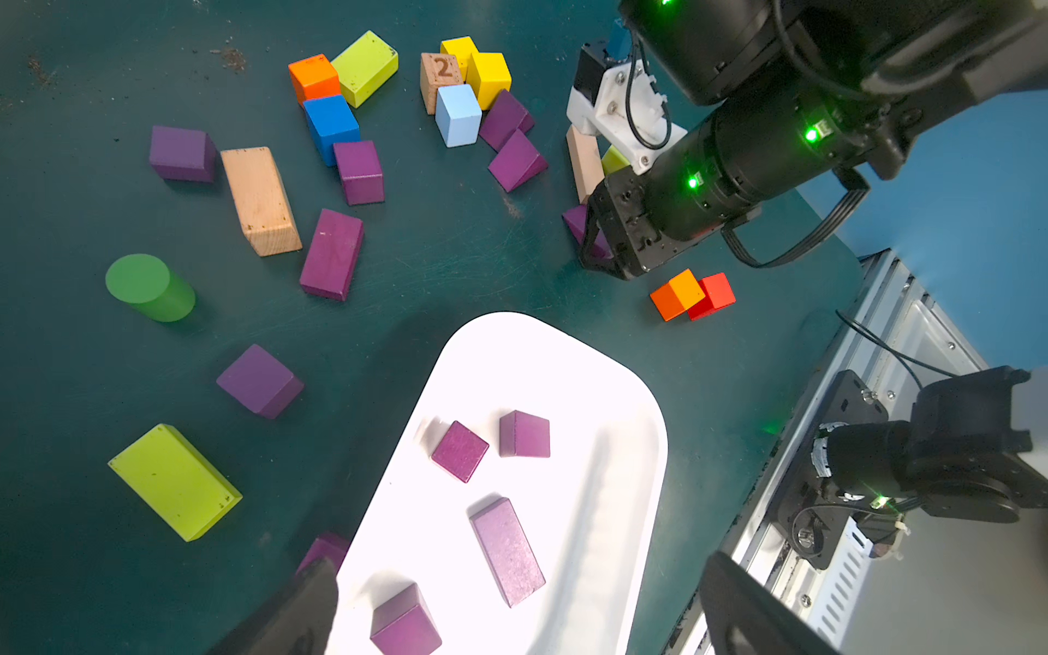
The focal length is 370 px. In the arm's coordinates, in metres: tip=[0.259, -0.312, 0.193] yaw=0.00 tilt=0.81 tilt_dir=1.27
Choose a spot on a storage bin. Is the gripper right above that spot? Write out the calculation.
Storage bin: pixel (566, 369)
Going straight down, the gripper lands at: (442, 506)
Gap right in the image ≈ 0.083 m
Gap up in the image ≈ 0.089 m
Image right, in the arm's axes = (cos(yaw), sin(yaw)) = (cos(0.00), sin(0.00)) = (1.000, 0.000)
Image up, in the arm's axes = (-sin(yaw), cos(yaw)) = (0.000, 1.000)
Move = gap right * image right + gap up * image up = 0.083 * (1.000, 0.000) + 0.089 * (0.000, 1.000) = (0.083, 0.089) m
New position = tip + move = (0.259, -0.312) + (0.083, 0.089) = (0.342, -0.223) m
Length of the move = sqrt(0.083^2 + 0.089^2) = 0.122 m
Lined up (within 0.02 m)? 0.122 >= 0.02, so no
